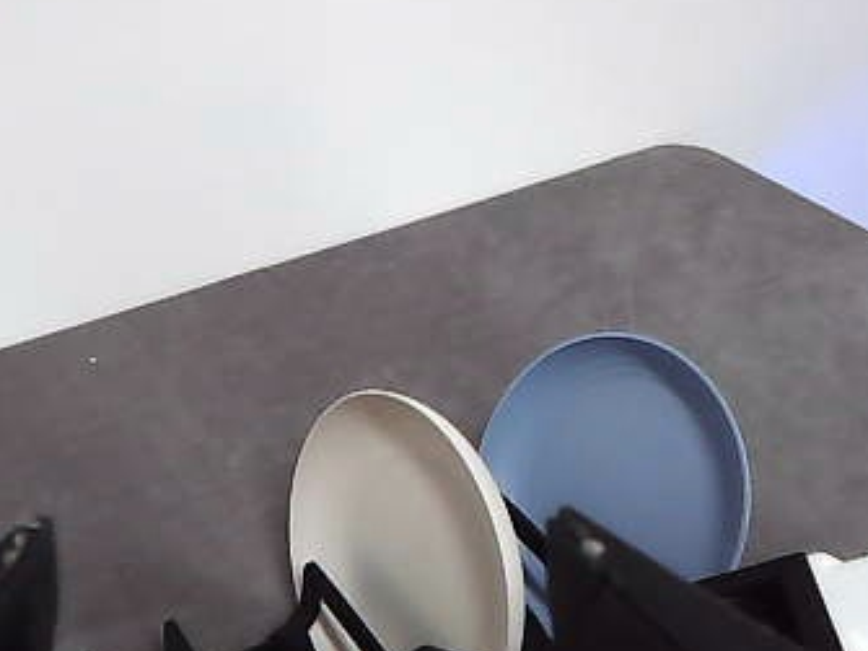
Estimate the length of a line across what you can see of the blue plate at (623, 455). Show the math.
Physical span ≈ 16.4 cm
Opposite edges: (502, 398), (746, 485)
Apparent span = sqrt((746 - 502)^2 + (485 - 398)^2) = 259 px
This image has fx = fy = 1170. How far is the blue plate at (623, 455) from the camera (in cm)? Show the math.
Depth = focal length * physical span / apparent span = 1170 * 16.4 / 259 = 74.1 cm
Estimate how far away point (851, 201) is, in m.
1.532
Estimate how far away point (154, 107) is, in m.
0.956
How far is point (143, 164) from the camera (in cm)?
97.8
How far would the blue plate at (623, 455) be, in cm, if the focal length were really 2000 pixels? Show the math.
Depth = focal length * physical span / apparent span = 2000 * 16.4 / 259 = 126.6 cm
